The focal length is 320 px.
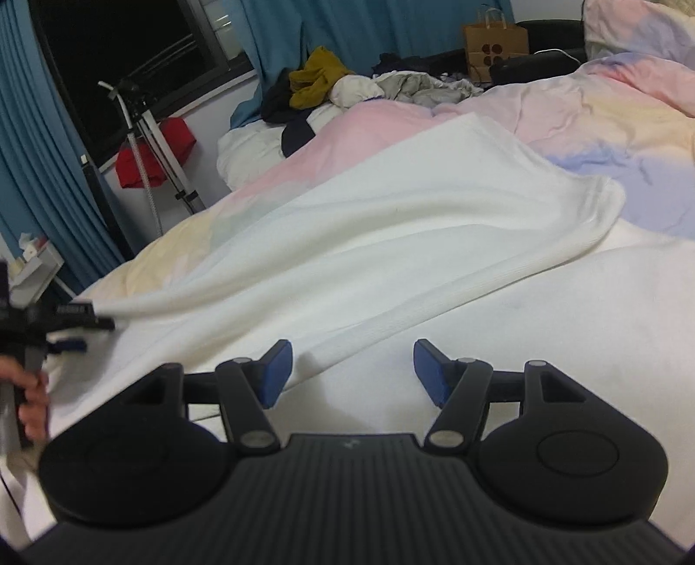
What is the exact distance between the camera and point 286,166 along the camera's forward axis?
508 millimetres

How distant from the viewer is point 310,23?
3.828ft

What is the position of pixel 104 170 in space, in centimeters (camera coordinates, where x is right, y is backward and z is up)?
(-134.3, -127.2, 55.8)

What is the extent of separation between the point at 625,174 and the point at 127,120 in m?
1.524

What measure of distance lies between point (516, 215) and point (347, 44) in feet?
4.891

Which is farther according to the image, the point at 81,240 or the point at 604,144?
the point at 81,240

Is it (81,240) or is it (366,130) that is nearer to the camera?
(366,130)

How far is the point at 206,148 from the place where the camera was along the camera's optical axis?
1.403 meters

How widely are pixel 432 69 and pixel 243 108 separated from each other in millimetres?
944

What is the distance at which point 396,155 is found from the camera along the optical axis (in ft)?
1.189

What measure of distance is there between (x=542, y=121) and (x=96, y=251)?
202.4 cm

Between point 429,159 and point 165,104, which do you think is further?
point 165,104

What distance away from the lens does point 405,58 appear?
53.12 inches

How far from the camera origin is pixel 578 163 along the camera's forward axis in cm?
30.0

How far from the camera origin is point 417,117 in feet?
1.487

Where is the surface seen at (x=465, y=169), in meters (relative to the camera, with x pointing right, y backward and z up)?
(0.118, -0.319, 0.113)

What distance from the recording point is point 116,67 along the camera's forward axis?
1104 millimetres
